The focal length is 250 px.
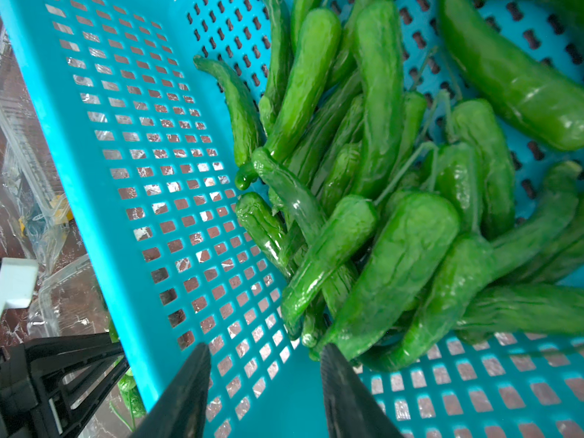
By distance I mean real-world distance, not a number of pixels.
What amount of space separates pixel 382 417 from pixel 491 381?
9.1cm

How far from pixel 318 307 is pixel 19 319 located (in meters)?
0.527

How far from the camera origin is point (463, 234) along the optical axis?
106 millimetres

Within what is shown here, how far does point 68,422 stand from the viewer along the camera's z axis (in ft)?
0.593

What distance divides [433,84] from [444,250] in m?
0.096

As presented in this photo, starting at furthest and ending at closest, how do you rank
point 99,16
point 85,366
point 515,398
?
point 85,366 > point 99,16 > point 515,398

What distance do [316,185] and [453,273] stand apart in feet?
0.264

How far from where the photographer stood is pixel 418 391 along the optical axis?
0.135m

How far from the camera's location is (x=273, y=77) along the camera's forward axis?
0.151 meters

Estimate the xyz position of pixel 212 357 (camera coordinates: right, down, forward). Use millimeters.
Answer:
(-42, 67, 125)

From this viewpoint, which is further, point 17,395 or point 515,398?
point 17,395

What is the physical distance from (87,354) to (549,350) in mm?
306

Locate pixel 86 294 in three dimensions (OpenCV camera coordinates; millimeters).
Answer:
(-263, 89, 286)

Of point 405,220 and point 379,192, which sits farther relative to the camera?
point 379,192

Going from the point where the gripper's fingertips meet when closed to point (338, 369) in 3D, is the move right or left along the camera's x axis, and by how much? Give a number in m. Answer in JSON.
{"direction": "right", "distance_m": 0.025}

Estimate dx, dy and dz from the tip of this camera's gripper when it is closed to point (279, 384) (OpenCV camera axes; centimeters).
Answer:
(0.3, 4.1, 5.0)

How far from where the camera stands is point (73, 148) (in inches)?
4.12

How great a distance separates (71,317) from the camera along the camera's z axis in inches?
11.96

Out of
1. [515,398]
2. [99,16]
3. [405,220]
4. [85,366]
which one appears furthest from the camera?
[85,366]

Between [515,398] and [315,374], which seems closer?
[515,398]

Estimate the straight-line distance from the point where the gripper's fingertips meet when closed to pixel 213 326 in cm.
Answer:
5.2

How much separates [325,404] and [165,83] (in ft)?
0.672

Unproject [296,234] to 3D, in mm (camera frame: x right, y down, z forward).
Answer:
(2, 9, 152)

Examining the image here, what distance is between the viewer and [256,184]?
184mm

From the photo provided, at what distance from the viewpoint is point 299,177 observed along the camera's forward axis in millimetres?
151

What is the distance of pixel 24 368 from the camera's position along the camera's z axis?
16.2 centimetres

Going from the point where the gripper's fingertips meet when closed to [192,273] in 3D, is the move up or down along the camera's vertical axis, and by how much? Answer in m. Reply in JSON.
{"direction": "up", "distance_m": 0.021}
